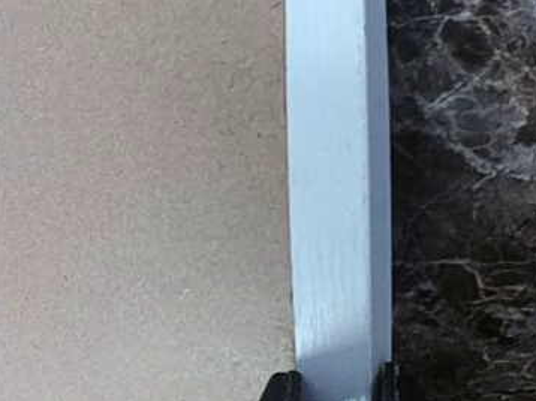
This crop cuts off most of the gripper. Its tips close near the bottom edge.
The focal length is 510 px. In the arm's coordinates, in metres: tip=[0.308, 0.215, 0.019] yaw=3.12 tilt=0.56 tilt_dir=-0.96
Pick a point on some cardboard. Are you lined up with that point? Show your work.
Cardboard: pixel (81, 262)
Where the gripper would land: (342, 392)
Offset right in the picture ~ -0.072 m
Offset up in the picture ~ 0.017 m
Picture right, in the arm's axes = (cos(yaw), sin(yaw)) = (cos(3.12), sin(3.12)) = (-1.000, 0.022)
Picture up, in the arm's axes = (-sin(yaw), cos(yaw)) = (-0.022, -1.000)
Move = offset right * picture right + offset up * picture up = -0.072 * (-1.000, 0.022) + 0.017 * (-0.022, -1.000) = (0.072, -0.019) m
Target = tip + move = (0.308, 0.215) + (0.072, -0.019) = (0.380, 0.196) m
Distance to move = sqrt(0.072**2 + (-0.019)**2) = 0.074 m
Lined up (within 0.02 m)? 0.074 >= 0.02, so no
